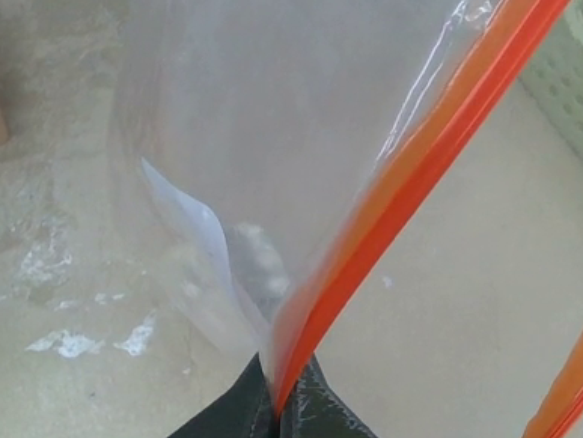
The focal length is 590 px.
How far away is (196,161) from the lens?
0.344 meters

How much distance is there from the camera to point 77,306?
0.347 meters

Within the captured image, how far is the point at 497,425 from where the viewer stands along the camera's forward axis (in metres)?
0.358

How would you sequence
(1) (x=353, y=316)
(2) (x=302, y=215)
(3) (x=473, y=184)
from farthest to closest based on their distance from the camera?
(3) (x=473, y=184), (1) (x=353, y=316), (2) (x=302, y=215)

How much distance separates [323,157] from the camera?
1.126ft

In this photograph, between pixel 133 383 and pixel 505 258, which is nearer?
pixel 133 383

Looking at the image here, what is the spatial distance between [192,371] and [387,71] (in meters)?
0.214

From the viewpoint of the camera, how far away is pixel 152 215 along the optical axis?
0.357 metres

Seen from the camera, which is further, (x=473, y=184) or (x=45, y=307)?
(x=473, y=184)

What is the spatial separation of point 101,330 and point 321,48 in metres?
0.212

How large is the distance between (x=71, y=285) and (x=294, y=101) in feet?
0.559

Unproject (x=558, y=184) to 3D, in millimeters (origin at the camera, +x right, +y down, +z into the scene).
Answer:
(186, -24, 402)

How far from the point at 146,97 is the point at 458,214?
212 mm

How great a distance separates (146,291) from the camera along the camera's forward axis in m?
0.354

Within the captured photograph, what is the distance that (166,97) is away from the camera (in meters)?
0.353

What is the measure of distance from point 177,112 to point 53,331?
14.7 centimetres

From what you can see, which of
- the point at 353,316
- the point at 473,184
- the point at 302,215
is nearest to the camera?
the point at 302,215

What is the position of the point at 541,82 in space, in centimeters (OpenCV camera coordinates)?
(16.9, -9.2, 39.3)

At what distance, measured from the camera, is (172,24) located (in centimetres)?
36.4

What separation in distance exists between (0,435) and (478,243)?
31.1 centimetres

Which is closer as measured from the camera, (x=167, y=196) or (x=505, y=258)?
(x=167, y=196)

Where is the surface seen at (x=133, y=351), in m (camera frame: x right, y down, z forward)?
(-0.093, 0.078, 0.344)

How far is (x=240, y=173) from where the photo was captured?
34.2 centimetres
